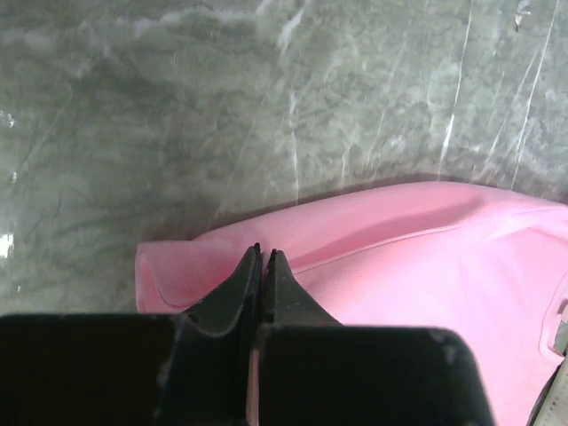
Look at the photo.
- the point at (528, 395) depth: 51.0 cm
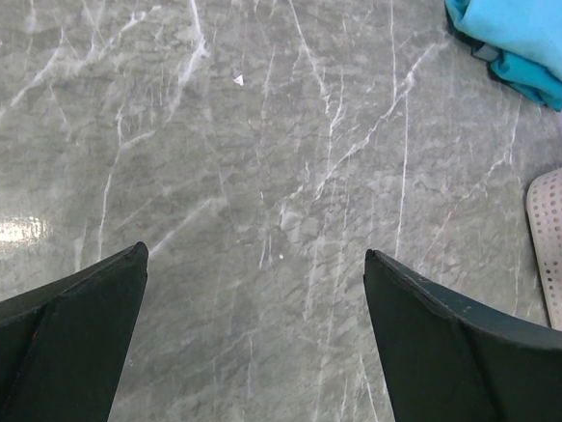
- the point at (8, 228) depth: 22.9 cm
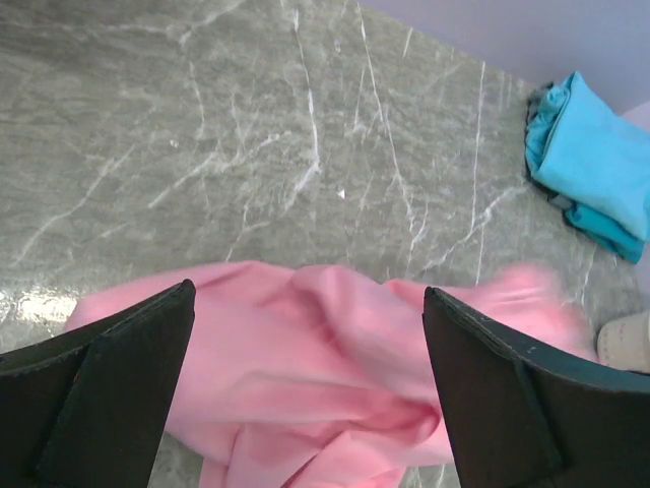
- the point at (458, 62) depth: 60.5 cm
